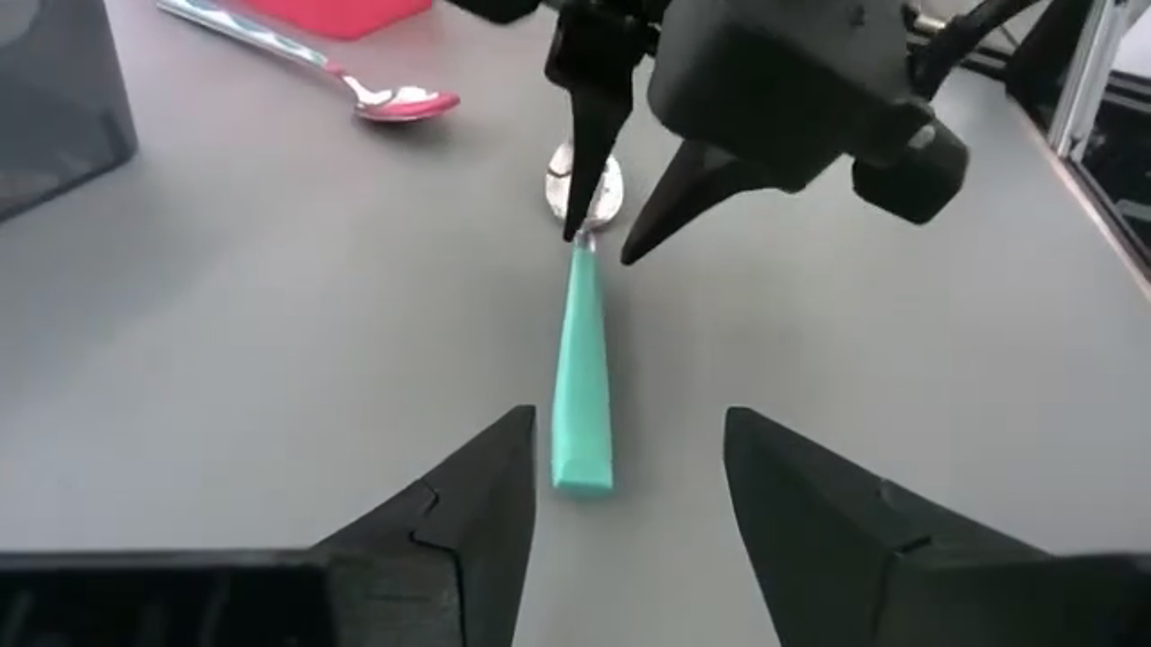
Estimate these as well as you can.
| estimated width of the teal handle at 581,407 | 0.017 m |
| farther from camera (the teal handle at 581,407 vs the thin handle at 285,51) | the thin handle |
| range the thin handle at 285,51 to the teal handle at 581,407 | 0.269 m |
